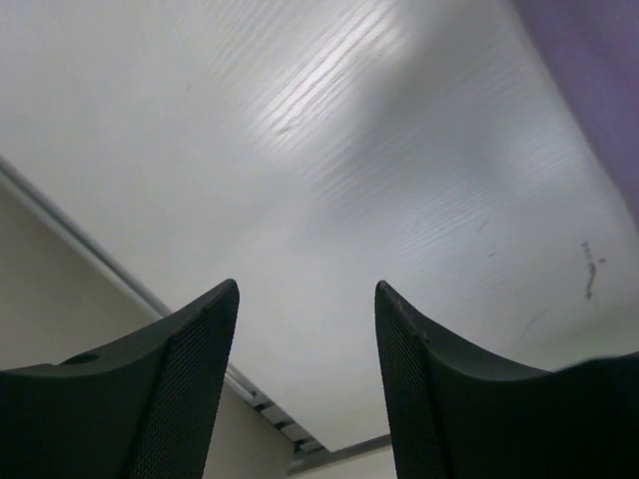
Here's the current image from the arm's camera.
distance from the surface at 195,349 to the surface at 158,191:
190 mm
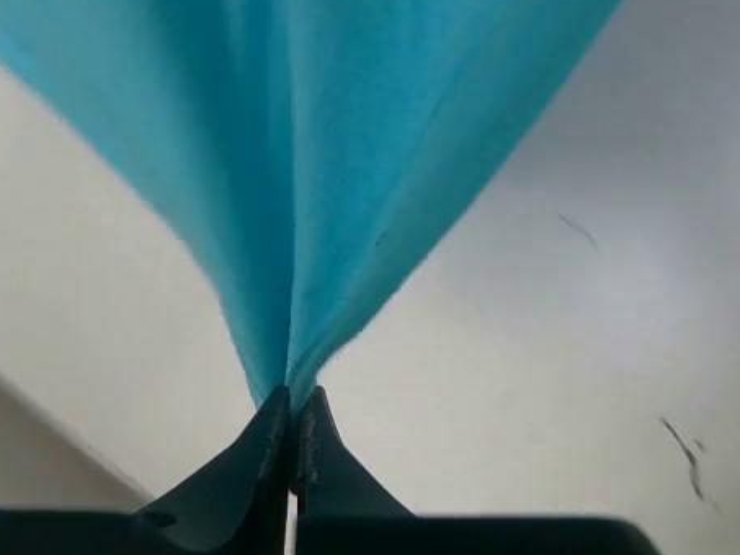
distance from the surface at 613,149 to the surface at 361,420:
151 mm
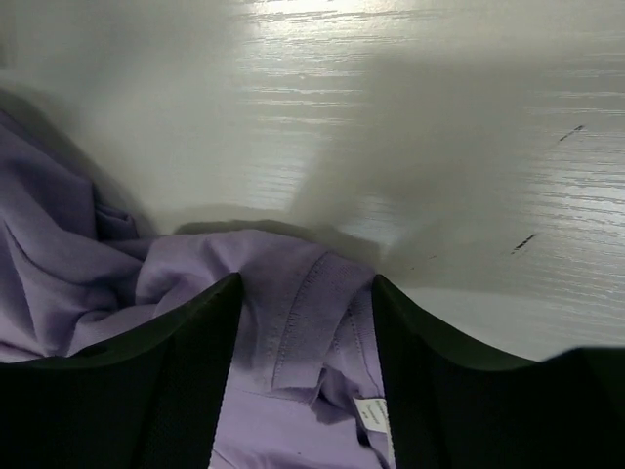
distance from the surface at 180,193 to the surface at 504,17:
131 mm
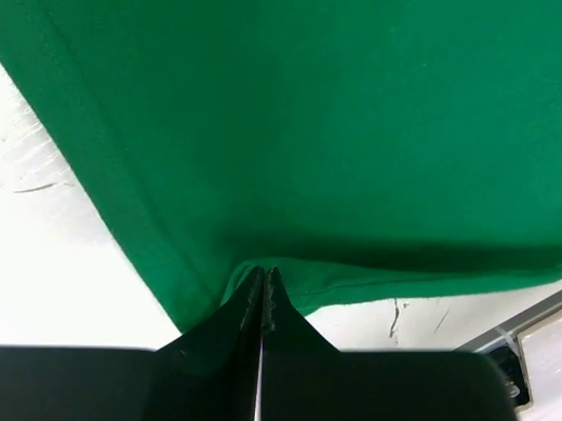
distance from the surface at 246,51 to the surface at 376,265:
122 mm
